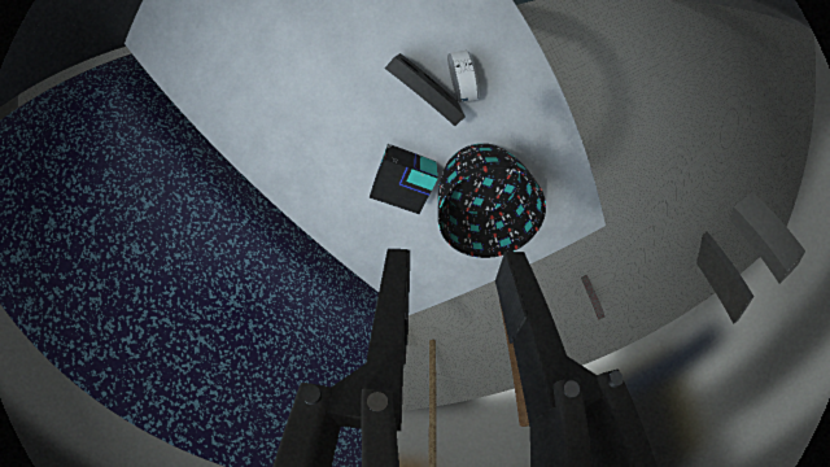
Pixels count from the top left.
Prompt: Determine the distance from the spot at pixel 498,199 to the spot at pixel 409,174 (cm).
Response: Roughly 22.1cm

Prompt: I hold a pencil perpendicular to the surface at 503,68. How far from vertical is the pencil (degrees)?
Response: Roughly 0 deg

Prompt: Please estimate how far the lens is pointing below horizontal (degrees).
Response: Roughly 50 deg

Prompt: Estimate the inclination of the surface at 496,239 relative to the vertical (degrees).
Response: Roughly 3 deg

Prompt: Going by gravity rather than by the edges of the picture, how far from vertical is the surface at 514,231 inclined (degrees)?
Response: Roughly 3 deg

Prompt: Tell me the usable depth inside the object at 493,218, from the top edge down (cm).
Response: Roughly 13.0cm

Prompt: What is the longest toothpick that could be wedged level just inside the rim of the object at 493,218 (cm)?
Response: Roughly 18.7cm

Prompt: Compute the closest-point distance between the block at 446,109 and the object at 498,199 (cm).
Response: Roughly 6.7cm

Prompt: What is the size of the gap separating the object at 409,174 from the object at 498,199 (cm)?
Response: Roughly 0.9cm

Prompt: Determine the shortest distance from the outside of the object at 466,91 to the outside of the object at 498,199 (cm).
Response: Roughly 8.9cm

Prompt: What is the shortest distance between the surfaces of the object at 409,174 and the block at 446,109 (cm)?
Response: Roughly 10.6cm

